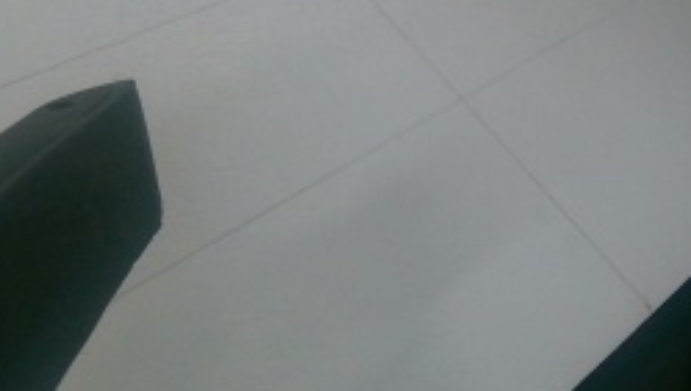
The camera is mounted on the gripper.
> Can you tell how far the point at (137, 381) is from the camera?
Along the camera's viewing axis, the point at (137, 381) is 18.6 centimeters out.
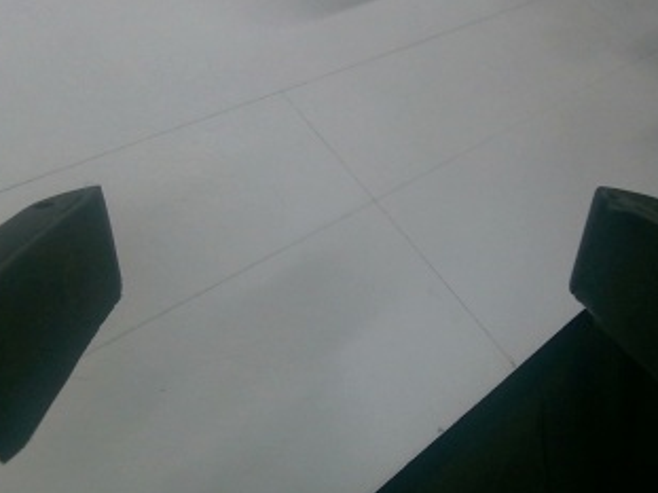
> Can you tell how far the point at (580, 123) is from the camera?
Along the camera's viewing axis, the point at (580, 123) is 31.7 centimeters out.
